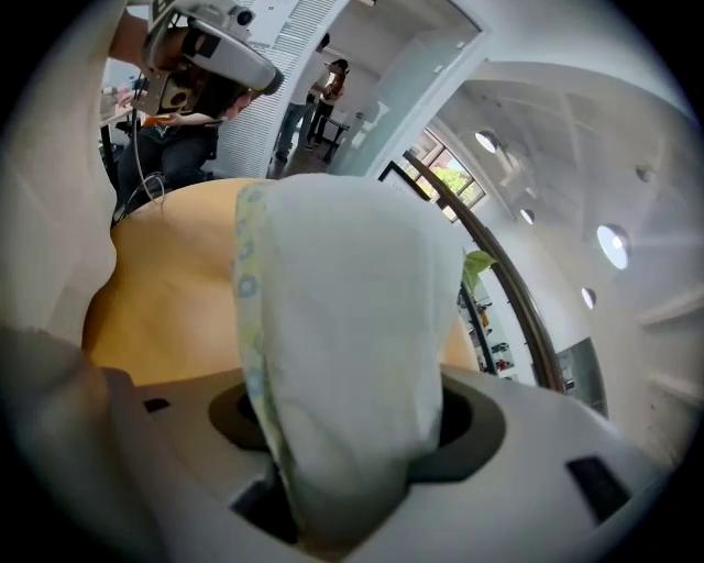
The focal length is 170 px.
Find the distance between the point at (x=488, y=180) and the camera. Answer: ~3.12m.
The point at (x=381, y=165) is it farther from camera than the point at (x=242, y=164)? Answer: Yep.
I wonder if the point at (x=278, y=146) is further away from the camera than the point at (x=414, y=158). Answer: Yep.
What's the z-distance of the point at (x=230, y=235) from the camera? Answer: ~0.26m.
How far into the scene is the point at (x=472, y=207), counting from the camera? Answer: ~4.51m.
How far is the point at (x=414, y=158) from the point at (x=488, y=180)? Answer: ~3.87m.
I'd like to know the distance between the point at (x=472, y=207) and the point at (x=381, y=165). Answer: ~5.10m.
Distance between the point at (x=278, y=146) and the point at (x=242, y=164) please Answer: ~0.80m.
